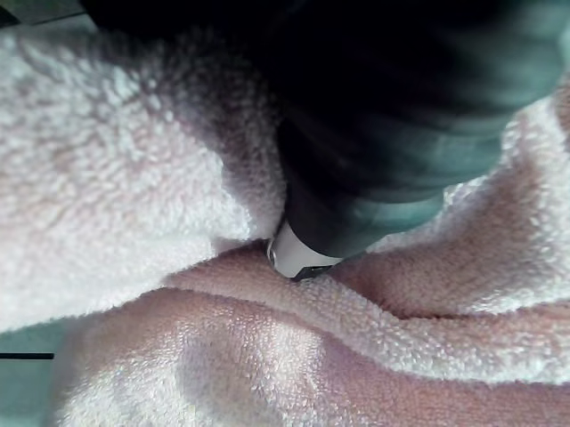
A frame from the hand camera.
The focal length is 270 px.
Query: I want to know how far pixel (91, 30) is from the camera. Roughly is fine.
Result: Around 61 mm.
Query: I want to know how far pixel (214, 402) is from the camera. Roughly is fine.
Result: Around 103 mm.
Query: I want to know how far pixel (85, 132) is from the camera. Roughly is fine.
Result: Around 65 mm.
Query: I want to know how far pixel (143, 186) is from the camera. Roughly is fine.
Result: Around 72 mm.
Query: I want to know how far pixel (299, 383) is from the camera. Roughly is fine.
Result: Around 99 mm.
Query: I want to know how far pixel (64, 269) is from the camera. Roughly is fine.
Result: Around 75 mm.
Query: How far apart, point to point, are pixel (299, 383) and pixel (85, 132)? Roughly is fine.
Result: Around 103 mm.
